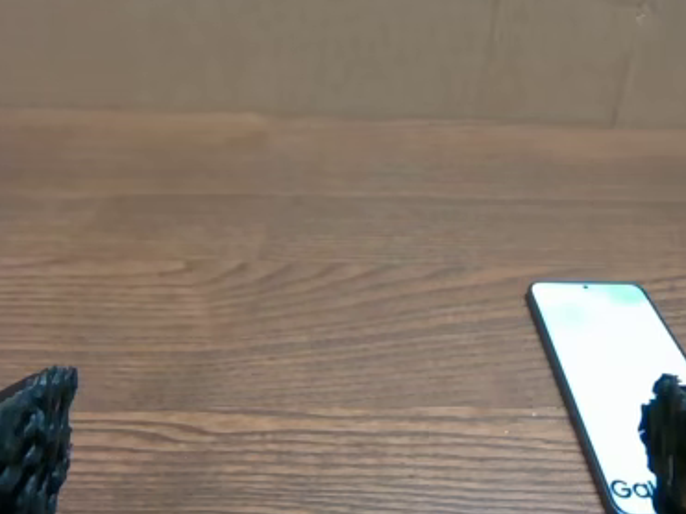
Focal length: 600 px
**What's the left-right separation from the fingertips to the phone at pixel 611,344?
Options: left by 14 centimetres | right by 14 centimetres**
right by 14 centimetres

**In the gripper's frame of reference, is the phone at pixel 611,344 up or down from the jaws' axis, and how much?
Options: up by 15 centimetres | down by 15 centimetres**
down by 15 centimetres

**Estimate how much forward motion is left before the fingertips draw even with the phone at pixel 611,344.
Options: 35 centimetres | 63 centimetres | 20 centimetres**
20 centimetres

